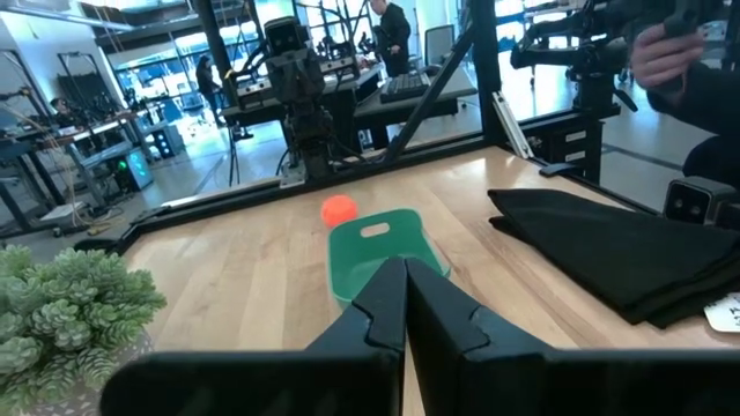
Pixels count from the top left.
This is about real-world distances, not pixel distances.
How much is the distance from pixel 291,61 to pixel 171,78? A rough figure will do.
Looks like 4640 mm.

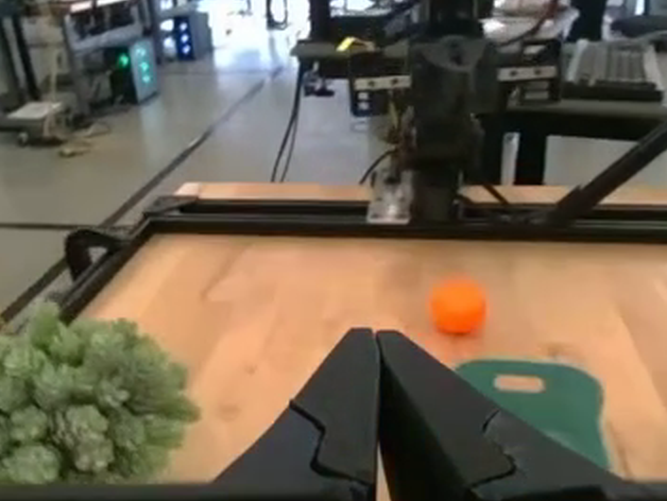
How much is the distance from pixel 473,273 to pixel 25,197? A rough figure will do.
Looks like 2982 mm.

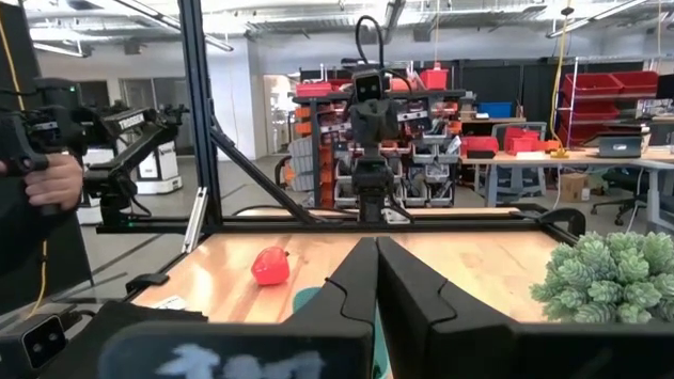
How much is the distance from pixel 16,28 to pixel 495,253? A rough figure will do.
Looks like 2839 mm.

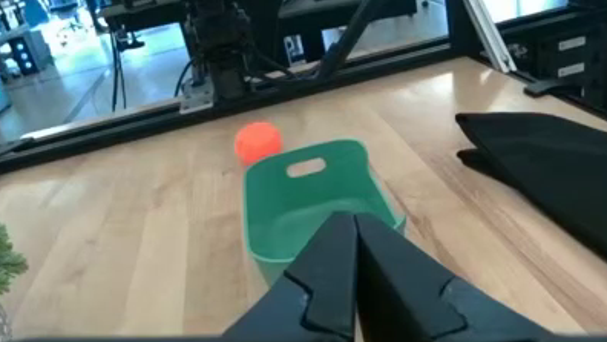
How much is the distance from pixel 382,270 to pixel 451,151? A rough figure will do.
Looks like 426 mm.

